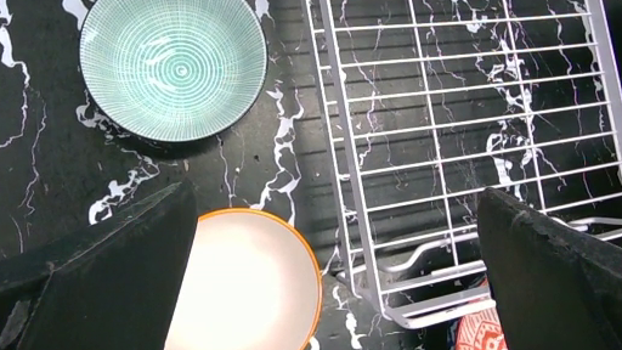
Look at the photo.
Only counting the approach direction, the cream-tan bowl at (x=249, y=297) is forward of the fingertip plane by 4cm.
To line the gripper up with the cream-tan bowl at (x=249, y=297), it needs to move 6cm left.
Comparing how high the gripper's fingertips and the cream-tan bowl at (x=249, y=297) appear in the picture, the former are higher.
